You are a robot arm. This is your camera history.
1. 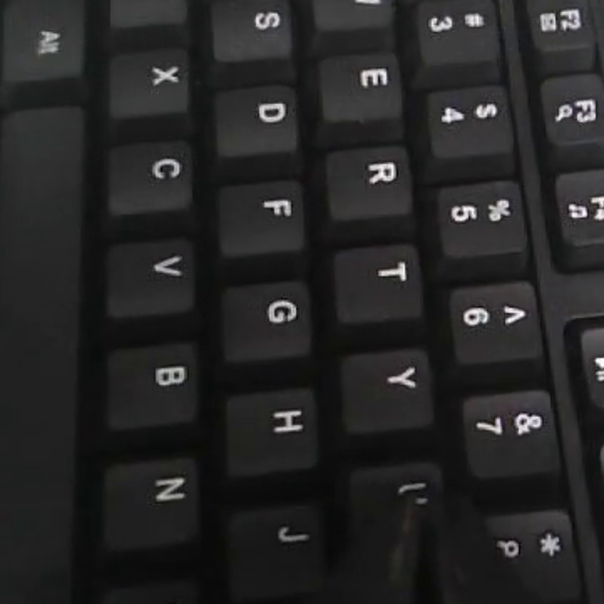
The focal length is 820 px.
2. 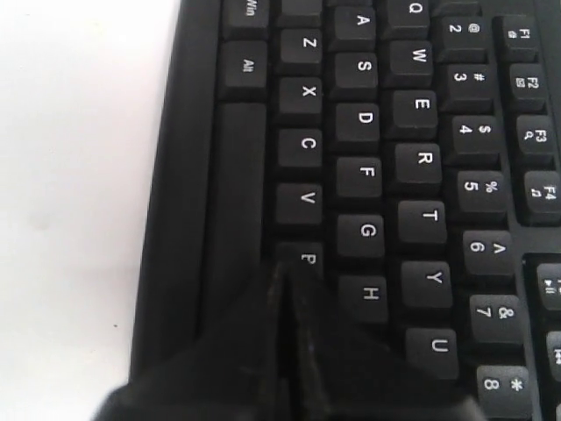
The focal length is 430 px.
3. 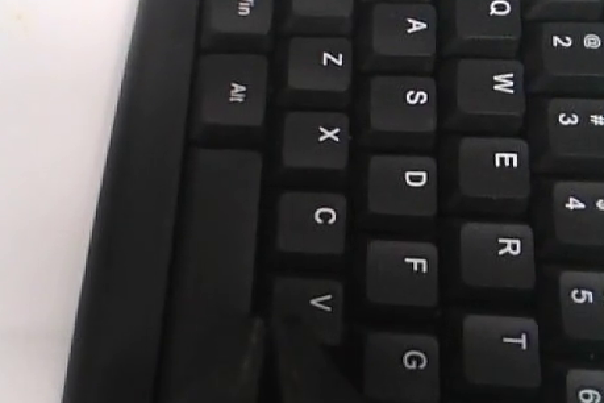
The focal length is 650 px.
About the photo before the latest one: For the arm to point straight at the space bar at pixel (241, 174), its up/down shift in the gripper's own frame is 3.0 centimetres up.
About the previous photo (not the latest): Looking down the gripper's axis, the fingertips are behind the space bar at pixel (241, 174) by 3.4 centimetres.
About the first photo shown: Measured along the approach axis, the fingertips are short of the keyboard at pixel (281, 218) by 4.3 centimetres.
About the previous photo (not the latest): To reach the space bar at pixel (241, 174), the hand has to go left.
